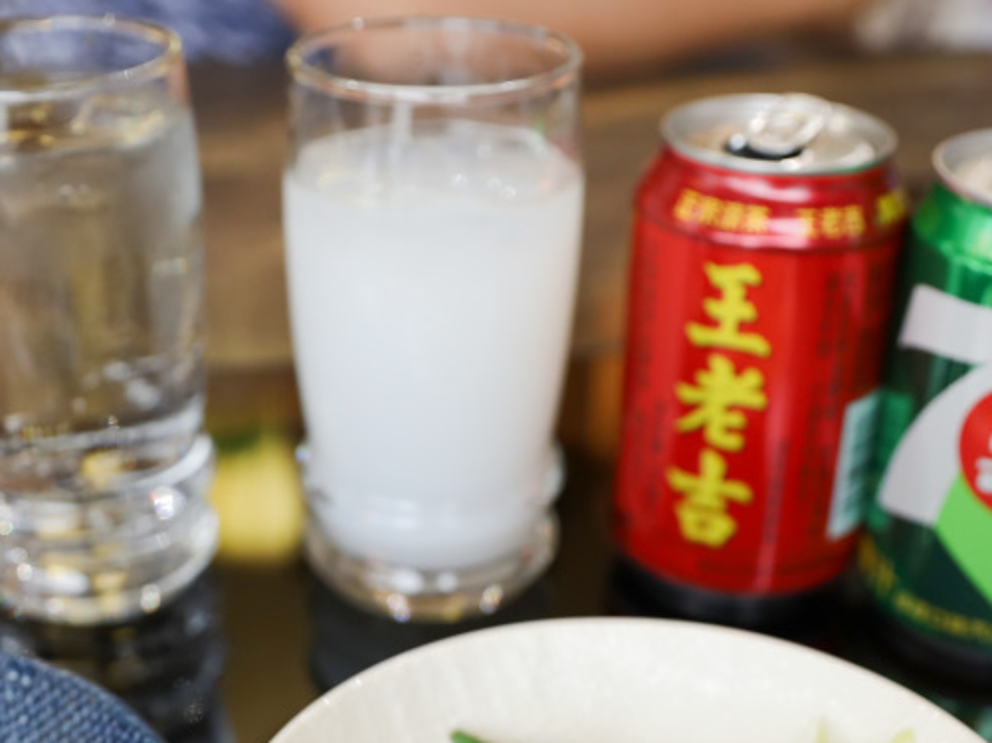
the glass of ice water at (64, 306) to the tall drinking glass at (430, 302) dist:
8.9 centimetres
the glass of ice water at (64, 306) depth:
44.6 centimetres
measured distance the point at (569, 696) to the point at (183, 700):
9.7 centimetres
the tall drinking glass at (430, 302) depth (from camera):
42.9 centimetres
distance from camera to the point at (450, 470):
45.6 centimetres
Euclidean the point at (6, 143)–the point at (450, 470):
12.8 centimetres
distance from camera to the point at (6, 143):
42.2 centimetres
